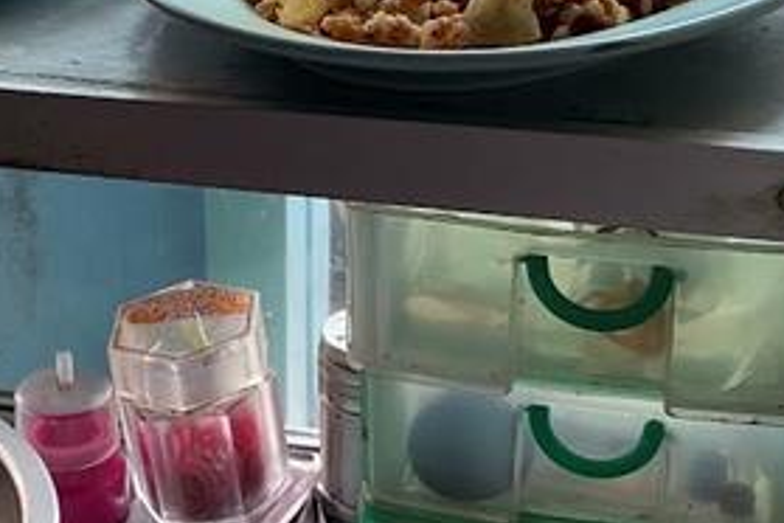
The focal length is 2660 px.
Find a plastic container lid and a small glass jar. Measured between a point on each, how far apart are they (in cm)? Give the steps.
Plastic container lid: pixel (189, 347), depth ≈ 114.2 cm
Small glass jar: pixel (198, 406), depth ≈ 114.5 cm
Difference in the image plane ≈ 2.6 cm
Depth difference = 114.5 − 114.2 = 0.3 cm
Straight-line distance = √(difference in the image plane² + depth difference²) = √(2.6² + 0.3²) = 2.6 cm
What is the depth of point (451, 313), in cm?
93.0
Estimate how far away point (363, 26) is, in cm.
78.0
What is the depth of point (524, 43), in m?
0.774
